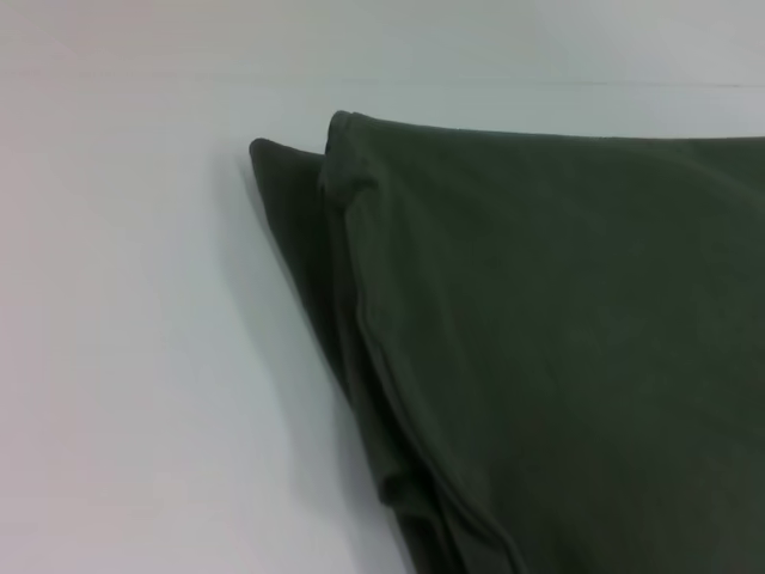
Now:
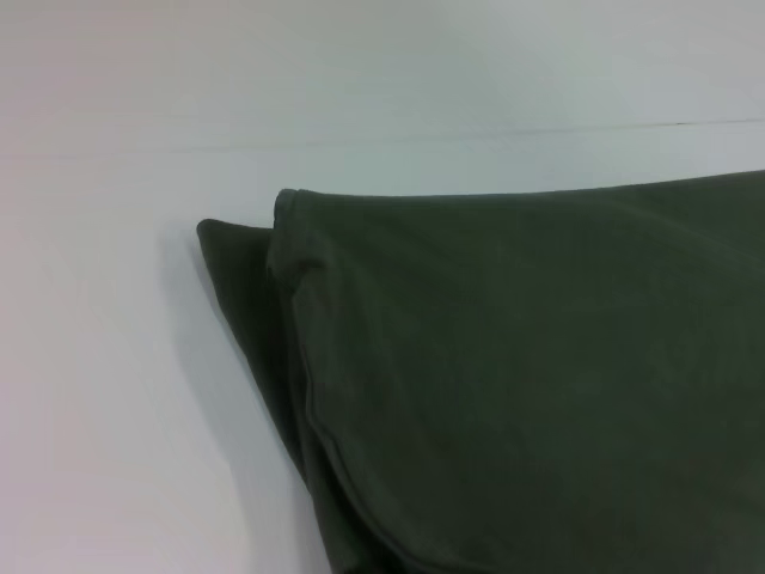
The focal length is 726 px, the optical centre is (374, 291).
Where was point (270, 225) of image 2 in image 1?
[321, 150]
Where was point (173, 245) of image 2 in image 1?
[222, 167]
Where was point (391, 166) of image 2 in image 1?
[439, 105]
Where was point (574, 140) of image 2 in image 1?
[626, 91]
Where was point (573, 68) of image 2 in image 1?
[627, 20]
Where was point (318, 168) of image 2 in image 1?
[366, 101]
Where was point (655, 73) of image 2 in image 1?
[711, 31]
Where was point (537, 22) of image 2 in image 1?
out of view
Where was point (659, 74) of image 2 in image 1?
[714, 33]
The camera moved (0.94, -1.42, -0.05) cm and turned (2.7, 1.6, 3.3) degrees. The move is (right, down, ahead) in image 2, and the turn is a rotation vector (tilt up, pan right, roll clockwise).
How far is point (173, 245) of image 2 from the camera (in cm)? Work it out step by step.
Match in image 1: (222, 167)
Lens distortion: small
Corrected for the turn = (222, 167) rotated by (-2.7, -1.6, -3.3) degrees = (196, 211)
Parallax in y = 211 - 245 = -34 px
Pixels from centre = 211 - 291 = -80 px
Depth = (focal length * move down - pixels from centre * move ahead) / parallax = (726 * (-1.42) - (-80) * (-0.05)) / (-34) = (-1030.92 - 4) / (-34) = -1034.92 / (-34) = 30.4 cm
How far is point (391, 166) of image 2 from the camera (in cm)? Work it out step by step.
Match in image 1: (439, 105)
Lens distortion: small
Corrected for the turn = (439, 105) rotated by (-2.7, -1.6, -3.3) degrees = (408, 139)
Parallax in y = 139 - 166 = -27 px
Pixels from centre = 139 - 291 = -152 px
Depth = (focal length * move down - pixels from centre * move ahead) / parallax = (726 * (-1.42) - (-152) * (-0.05)) / (-27) = (-1030.92 - 7.6) / (-27) = -1038.52 / (-27) = 38.5 cm
